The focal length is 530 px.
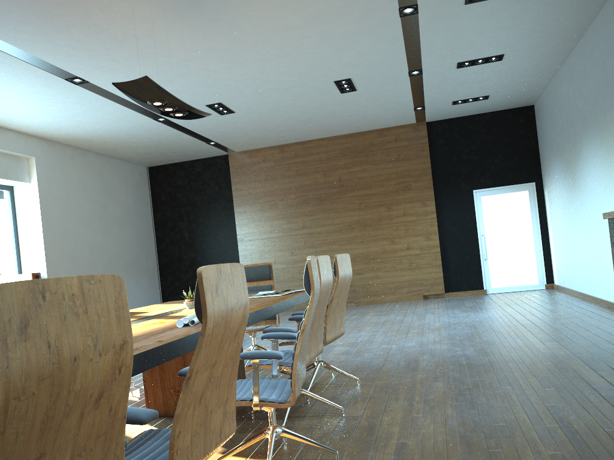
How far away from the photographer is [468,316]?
794 centimetres

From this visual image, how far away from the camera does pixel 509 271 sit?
10854mm

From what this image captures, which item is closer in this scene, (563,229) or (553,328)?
(553,328)

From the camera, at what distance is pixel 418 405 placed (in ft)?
12.2

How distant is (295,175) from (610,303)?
6747mm

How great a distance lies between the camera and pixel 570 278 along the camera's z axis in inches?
366

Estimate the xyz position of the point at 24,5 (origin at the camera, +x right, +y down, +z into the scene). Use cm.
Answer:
(-260, -230, 490)

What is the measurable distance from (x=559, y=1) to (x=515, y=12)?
1.55 ft

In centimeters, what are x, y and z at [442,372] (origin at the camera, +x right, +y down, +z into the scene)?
(117, 103, 461)

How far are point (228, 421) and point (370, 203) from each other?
951 cm

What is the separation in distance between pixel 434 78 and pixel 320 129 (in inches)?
120

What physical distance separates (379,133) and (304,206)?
7.33ft

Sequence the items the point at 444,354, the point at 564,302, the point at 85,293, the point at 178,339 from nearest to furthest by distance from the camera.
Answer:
the point at 85,293 → the point at 178,339 → the point at 444,354 → the point at 564,302

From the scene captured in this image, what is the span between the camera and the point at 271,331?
11.3 ft

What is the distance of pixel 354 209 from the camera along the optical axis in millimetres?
11454

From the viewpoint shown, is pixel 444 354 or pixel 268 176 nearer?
pixel 444 354

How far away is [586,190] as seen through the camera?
780 centimetres

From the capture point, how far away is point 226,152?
12.0m

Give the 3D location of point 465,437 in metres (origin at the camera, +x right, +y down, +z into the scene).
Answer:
(0.90, 1.04, 3.02)

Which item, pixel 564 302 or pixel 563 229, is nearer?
pixel 564 302

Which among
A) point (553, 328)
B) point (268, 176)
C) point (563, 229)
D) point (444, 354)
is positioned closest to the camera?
point (444, 354)

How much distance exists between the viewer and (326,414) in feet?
12.3

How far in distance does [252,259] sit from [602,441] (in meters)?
9.70
